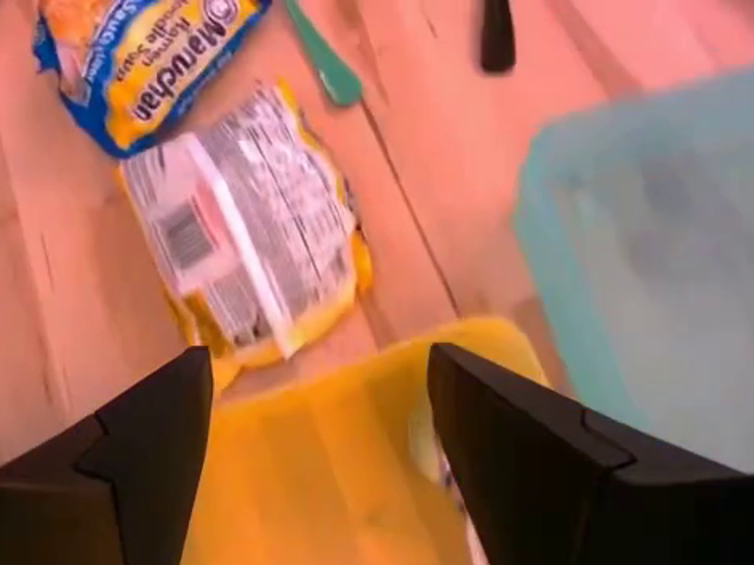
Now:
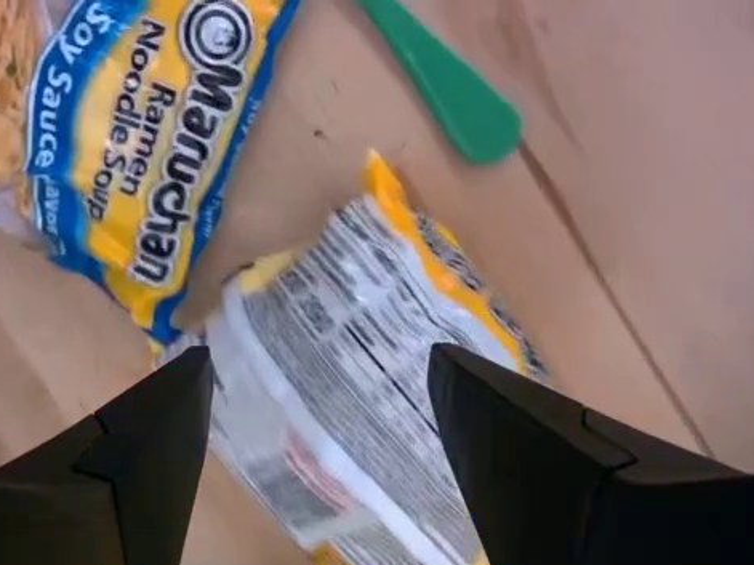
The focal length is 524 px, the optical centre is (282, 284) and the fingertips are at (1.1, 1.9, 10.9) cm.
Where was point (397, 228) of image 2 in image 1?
[287, 103]
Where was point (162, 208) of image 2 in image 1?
[160, 80]
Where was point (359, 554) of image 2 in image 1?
[216, 300]
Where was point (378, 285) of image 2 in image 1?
[270, 119]
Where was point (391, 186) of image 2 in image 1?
[289, 88]
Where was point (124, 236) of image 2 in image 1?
[132, 90]
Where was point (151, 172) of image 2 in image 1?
[161, 58]
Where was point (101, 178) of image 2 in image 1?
[132, 55]
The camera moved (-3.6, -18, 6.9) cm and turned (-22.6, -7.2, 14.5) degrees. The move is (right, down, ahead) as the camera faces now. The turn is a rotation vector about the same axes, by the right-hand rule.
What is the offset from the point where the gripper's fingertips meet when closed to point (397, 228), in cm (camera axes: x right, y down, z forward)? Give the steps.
Match in image 1: (287, 103)
Lens distortion: small
Without the rotation = (287, 103) rotated by (22.6, 7.2, -14.5) degrees = (274, -184)
Parallax in y = -184 - 228 = -412 px
Pixels from centre = -184 - 284 = -468 px
Depth = (focal length * move down - pixels from centre * move ahead) / parallax = (524 * (-18) - (-468) * 6.9) / (-412) = (-9432 - (-3229.2)) / (-412) = -6202.8 / (-412) = 15.1 cm
Right of the camera = (x - centre x) * depth / focal length = (397 - 282) * 15.1 / 524 = 3.3 cm
Down from the camera = (y - centre y) * depth / focal length = (228 - 284) * 15.1 / 524 = -1.6 cm
Offset = (right, down, depth) - fingertips = (3.3, -1.6, 15.1) - (1.1, 1.9, 10.9) = (2.2, -3.5, 4.2) cm
Between the fingers? no
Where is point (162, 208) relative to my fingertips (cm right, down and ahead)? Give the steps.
Match in image 1: (160, 80)
Lens distortion: small
Without the rotation = (160, 80) rotated by (22.6, 7.2, -14.5) degrees = (117, -161)
Parallax in y = -161 - 208 = -369 px
Pixels from centre = -161 - 284 = -445 px
Depth = (focal length * move down - pixels from centre * move ahead) / parallax = (524 * (-18) - (-445) * 6.9) / (-369) = (-9432 - (-3070.5)) / (-369) = -6361.5 / (-369) = 17.2 cm
Right of the camera = (x - centre x) * depth / focal length = (162 - 282) * 17.2 / 524 = -3.9 cm
Down from the camera = (y - centre y) * depth / focal length = (208 - 284) * 17.2 / 524 = -2.5 cm
Offset = (right, down, depth) - fingertips = (-3.9, -2.5, 17.2) - (1.1, 1.9, 10.9) = (-5.0, -4.4, 6.3) cm
Between the fingers? no
